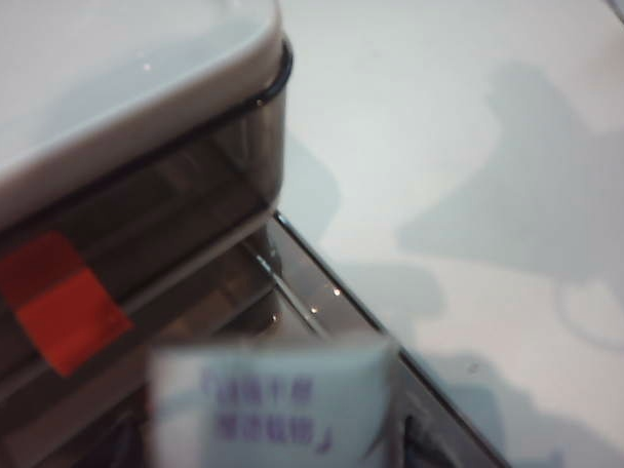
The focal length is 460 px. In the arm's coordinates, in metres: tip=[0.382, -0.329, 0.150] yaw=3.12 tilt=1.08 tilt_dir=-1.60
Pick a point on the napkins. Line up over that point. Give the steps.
Napkins: at (278, 421)
Spot straight below the gripper: (271, 434)
Gap right in the picture ≈ 0.002 m
Gap up in the picture ≈ 0.002 m
Picture right, in the arm's axes = (cos(yaw), sin(yaw)) = (cos(3.12), sin(3.12)) = (-1.000, 0.022)
Picture up, in the arm's axes = (-sin(yaw), cos(yaw)) = (-0.022, -1.000)
Move = gap right × picture right + gap up × picture up = 0.002 × (-1.000, 0.022) + 0.002 × (-0.022, -1.000) = (-0.002, -0.002) m
Goal = tip + move = (0.382, -0.329) + (-0.002, -0.002) = (0.380, -0.331) m
Length of the move = √((-0.002)² + (-0.002)²) = 0.003 m
Lined up to begin with (within 0.02 m)? 0.003 < 0.02, so yes
